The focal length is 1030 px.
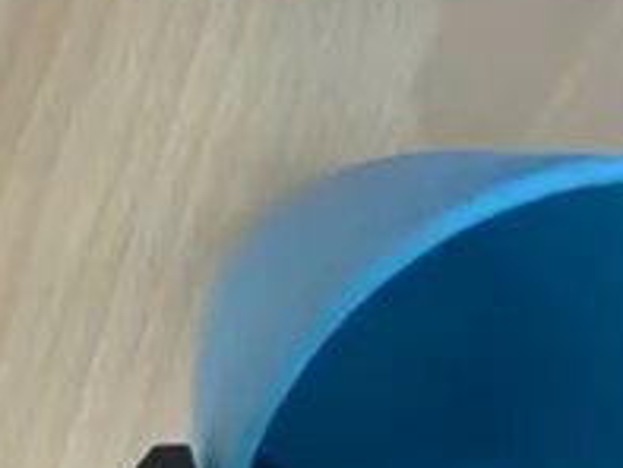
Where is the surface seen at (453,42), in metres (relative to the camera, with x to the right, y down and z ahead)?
(0.025, -0.035, 0.202)

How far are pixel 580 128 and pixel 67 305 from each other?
4.09 inches

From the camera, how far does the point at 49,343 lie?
0.680 feet

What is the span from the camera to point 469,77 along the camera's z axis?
20.3 cm

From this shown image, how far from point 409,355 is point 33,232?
0.09 meters

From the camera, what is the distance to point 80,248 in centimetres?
20.6

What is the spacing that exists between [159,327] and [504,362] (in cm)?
7.4

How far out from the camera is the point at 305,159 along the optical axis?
0.20m

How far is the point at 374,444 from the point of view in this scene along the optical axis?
0.17 m

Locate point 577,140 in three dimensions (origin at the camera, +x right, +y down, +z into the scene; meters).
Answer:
(0.048, -0.017, 0.203)

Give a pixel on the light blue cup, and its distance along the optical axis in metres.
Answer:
(615, 434), 0.149 metres

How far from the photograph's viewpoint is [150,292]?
206mm

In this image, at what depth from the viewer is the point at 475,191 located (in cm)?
9.2

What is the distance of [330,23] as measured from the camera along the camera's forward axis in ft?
0.66

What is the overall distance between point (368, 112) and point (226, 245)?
0.122 feet
